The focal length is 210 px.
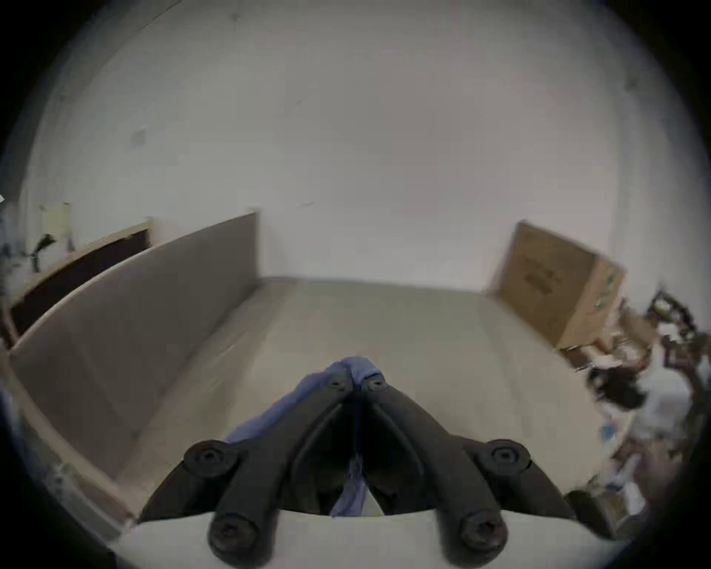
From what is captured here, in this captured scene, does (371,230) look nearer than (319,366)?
No

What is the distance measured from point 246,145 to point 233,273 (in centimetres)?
68.5

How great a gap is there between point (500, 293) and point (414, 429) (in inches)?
57.97

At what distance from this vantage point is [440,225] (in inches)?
40.90

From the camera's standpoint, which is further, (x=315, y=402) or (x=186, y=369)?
(x=186, y=369)

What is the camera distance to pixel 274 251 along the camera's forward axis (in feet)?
3.573

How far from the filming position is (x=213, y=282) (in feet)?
2.122

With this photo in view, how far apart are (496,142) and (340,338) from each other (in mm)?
1293

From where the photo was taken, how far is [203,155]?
83.7 cm

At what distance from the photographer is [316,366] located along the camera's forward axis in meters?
0.587

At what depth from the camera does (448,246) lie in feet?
3.563

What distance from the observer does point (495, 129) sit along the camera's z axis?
78.2 cm

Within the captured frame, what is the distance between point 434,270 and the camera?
3.757 ft

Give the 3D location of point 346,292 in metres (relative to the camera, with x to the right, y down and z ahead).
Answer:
(-0.048, 0.037, 1.044)

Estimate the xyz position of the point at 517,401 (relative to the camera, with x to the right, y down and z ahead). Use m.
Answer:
(0.507, 0.365, 0.465)

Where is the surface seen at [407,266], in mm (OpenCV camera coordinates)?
(287, -106, 1132)

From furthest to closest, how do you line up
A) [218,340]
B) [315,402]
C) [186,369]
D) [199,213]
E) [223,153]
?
[199,213] > [223,153] > [218,340] > [186,369] > [315,402]

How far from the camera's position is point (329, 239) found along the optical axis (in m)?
1.070

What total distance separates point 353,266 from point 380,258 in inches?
5.93

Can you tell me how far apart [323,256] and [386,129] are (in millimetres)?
734

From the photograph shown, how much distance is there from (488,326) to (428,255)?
0.492 metres

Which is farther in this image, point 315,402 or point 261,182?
point 261,182

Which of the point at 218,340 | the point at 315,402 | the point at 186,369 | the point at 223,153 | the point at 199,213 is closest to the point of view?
the point at 315,402
